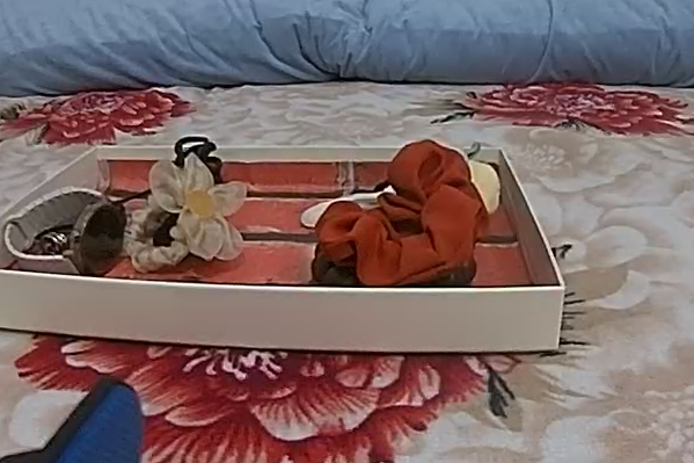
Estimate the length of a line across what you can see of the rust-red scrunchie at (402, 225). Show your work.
Real size: about 9.0 cm
Opposite edges: (322, 214), (491, 214)
Size in pixels = 491 - 322 = 169 px
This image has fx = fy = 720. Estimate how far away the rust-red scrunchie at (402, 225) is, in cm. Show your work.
Distance = focal length * real size / size in pixels = 720 * 9.0 / 169 = 38.3 cm
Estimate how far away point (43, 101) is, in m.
0.908
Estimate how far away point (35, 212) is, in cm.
40.6
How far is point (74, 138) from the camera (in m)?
0.709
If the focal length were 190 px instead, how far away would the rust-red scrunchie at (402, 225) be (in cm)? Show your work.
Distance = focal length * real size / size in pixels = 190 * 9.0 / 169 = 10.1 cm
